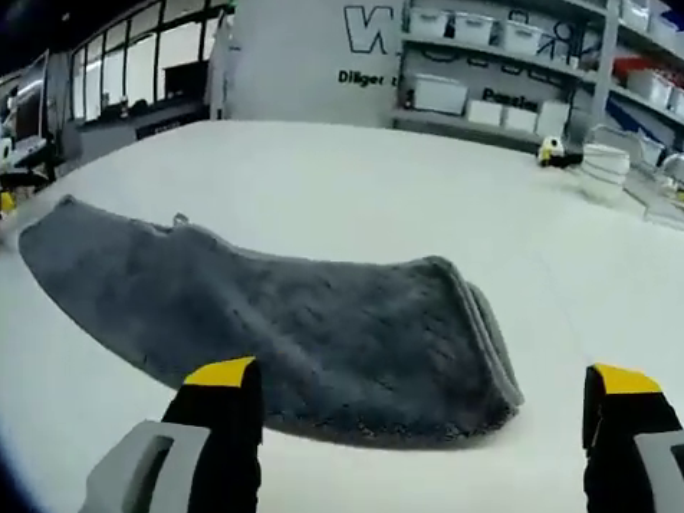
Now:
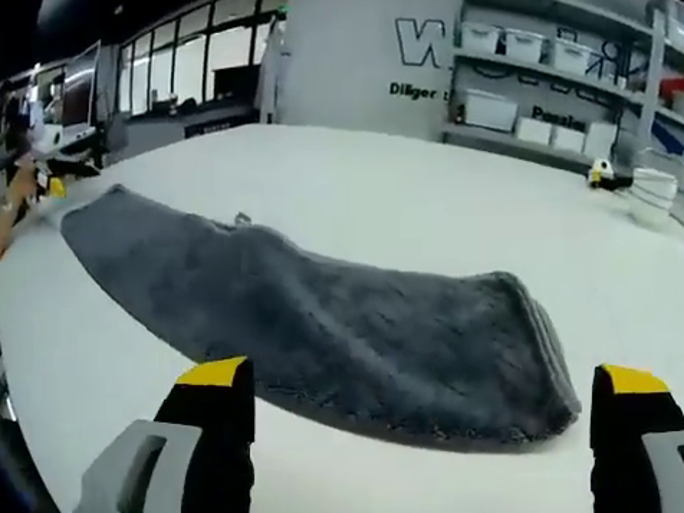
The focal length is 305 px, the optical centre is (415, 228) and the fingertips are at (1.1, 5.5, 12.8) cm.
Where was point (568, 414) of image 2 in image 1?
[506, 407]
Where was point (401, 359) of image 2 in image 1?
[327, 356]
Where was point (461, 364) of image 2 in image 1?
[391, 357]
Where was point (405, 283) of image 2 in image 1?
[334, 275]
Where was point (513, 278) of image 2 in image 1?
[447, 262]
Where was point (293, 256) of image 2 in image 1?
[225, 254]
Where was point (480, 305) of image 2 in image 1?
[412, 293]
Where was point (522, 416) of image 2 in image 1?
[457, 410]
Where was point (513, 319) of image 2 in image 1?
[448, 307]
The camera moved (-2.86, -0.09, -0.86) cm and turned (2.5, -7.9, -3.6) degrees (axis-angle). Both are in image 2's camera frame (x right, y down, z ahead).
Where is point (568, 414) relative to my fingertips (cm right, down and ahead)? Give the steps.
Same point in image 1: (506, 407)
Lens distortion: too large to triangulate
Depth: about 14.7 cm
Right of the camera: about 9.6 cm
Down from the camera: about 11.7 cm
Offset = (right, down, depth) - fingertips = (9.6, 11.7, 14.7) - (1.1, 5.5, 12.8) = (8.5, 6.2, 1.9) cm
Between the fingers? no
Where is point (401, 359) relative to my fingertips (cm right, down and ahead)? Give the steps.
Same point in image 1: (327, 356)
Lens distortion: too large to triangulate
Depth: about 19.5 cm
Right of the camera: about -0.9 cm
Down from the camera: about 9.0 cm
Offset = (right, down, depth) - fingertips = (-0.9, 9.0, 19.5) - (1.1, 5.5, 12.8) = (-2.0, 3.5, 6.7) cm
Between the fingers? no
